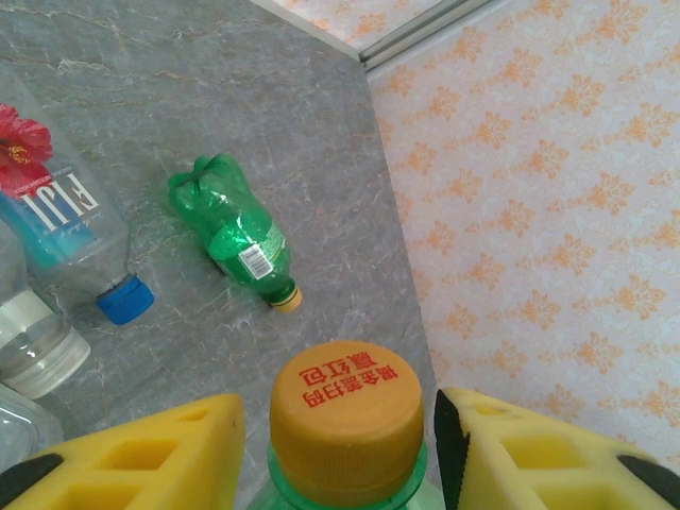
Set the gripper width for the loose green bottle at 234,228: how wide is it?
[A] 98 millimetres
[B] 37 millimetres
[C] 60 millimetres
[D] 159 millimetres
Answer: C
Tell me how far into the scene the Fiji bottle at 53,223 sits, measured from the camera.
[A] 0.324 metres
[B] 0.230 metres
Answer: B
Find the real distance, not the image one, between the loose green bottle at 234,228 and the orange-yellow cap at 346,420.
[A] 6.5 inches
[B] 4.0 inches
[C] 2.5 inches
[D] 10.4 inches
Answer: D
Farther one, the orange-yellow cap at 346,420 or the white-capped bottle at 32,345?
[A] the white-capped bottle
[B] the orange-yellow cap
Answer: A
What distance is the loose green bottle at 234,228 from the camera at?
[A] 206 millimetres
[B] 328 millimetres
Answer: B
